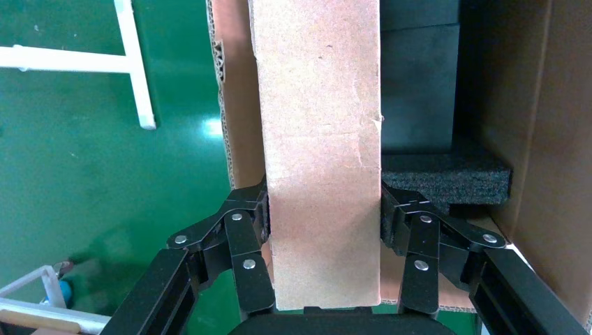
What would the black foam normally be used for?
Foam like that is normally used to cushion and protect items during shipping or storage.

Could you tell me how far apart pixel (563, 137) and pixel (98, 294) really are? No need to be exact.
238 centimeters

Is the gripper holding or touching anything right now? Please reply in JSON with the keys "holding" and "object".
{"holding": true, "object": "long brown cardboard box"}

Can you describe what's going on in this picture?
A black two-fingered gripper has a long, plain cardboard piece between its fingers, above an open cardboard box with black items and dark foam inside. The floor around it is a shiny green, and parts of white frames or legs show on the left.

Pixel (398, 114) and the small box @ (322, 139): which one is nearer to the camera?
the small box @ (322, 139)

